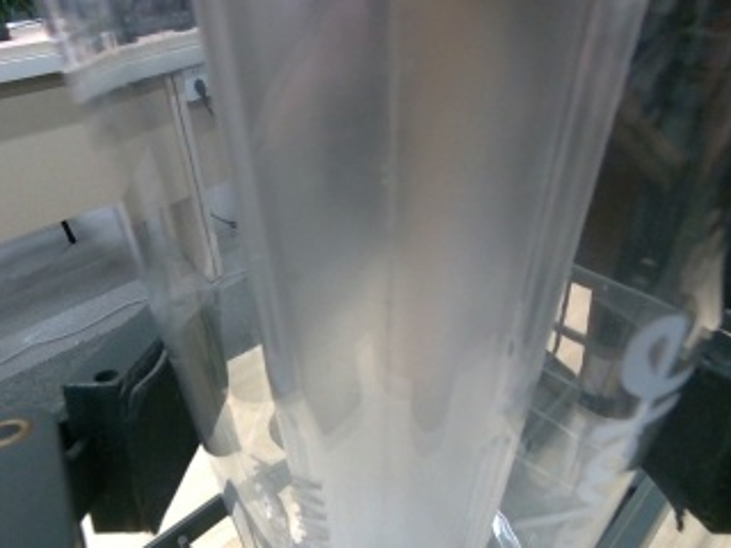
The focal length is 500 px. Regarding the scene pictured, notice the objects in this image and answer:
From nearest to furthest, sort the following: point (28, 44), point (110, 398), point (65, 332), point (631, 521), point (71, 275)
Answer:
point (110, 398) → point (631, 521) → point (28, 44) → point (65, 332) → point (71, 275)

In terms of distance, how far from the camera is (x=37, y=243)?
187.8cm

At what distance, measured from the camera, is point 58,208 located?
50.68 inches

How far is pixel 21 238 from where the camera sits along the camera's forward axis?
190.8cm

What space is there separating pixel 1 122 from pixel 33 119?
6.5 centimetres

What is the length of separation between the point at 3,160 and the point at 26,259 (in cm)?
76.5

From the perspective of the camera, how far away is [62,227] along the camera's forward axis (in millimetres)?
1873

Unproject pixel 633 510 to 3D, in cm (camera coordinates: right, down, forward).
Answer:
(12.6, 11.1, 23.2)

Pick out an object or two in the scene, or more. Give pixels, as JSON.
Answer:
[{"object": "cup", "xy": [416, 275]}]

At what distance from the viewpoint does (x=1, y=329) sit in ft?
4.753

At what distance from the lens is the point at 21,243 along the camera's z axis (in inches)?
74.20

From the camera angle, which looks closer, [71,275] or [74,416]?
[74,416]

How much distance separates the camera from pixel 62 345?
1371 millimetres

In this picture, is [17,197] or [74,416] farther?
[17,197]

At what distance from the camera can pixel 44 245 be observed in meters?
1.853

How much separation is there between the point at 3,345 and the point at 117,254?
49.3 cm

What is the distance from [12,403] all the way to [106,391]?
1451 mm

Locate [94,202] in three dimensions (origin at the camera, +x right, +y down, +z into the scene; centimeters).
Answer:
(-74.4, -19.8, 134.6)
